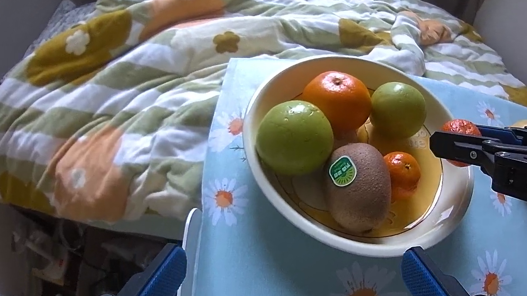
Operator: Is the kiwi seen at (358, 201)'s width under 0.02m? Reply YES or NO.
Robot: NO.
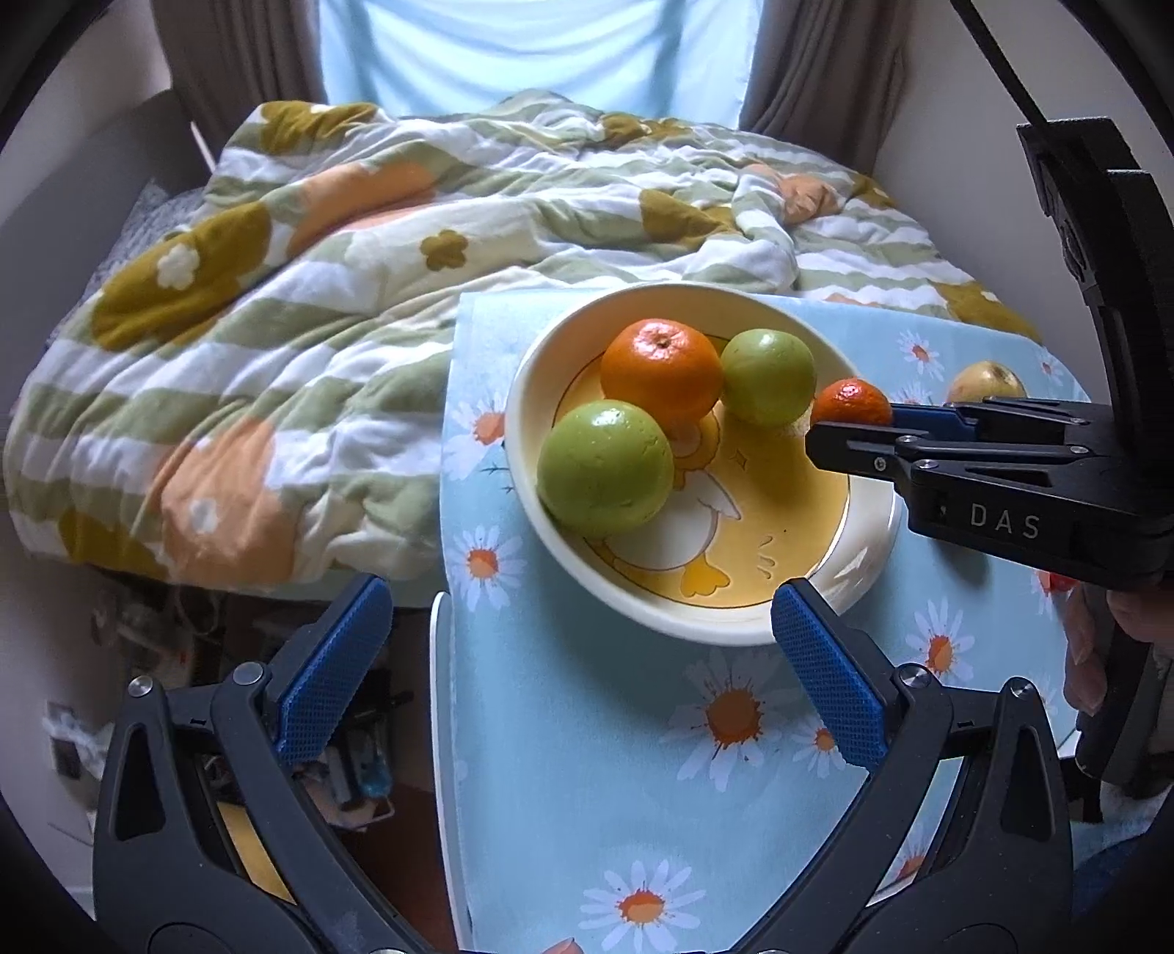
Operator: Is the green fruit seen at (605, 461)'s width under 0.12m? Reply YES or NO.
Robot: YES.
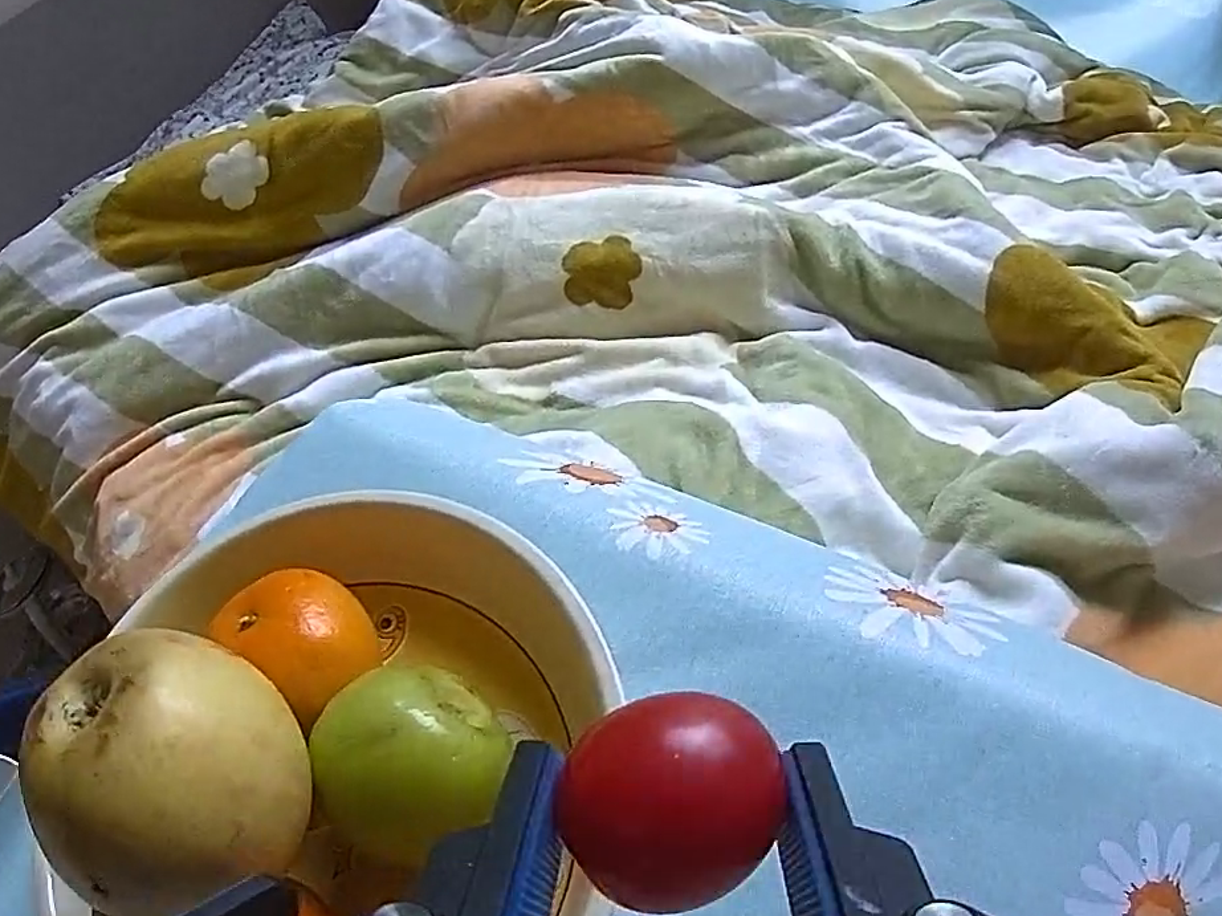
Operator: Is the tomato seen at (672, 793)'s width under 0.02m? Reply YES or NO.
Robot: NO.
